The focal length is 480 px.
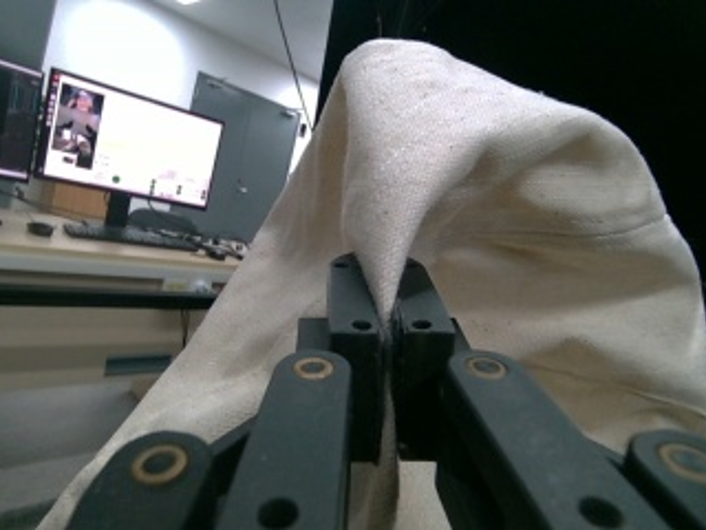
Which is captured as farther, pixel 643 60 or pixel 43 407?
pixel 43 407

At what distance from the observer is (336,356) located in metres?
0.07

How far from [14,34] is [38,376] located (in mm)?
1265

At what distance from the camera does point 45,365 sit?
129.8 centimetres

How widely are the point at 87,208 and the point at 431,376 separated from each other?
2.10 meters

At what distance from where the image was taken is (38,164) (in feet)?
4.95

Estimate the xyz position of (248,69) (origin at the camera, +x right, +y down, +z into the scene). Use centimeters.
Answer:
(-116.3, -216.0, 522.2)

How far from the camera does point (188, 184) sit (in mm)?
1881

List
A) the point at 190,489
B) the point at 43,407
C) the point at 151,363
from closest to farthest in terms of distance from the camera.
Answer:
1. the point at 190,489
2. the point at 151,363
3. the point at 43,407

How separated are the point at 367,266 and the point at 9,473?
173.7cm

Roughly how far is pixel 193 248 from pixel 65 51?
331.2 centimetres

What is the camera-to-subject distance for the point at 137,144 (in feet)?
5.63

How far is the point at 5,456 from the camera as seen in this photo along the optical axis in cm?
142.4

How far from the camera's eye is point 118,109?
1646mm

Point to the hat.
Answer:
[473,221]

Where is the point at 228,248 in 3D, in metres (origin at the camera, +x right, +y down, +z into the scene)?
(-0.519, -0.069, 1.961)

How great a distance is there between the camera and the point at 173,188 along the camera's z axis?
1.84m

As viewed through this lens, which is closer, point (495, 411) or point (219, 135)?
point (495, 411)
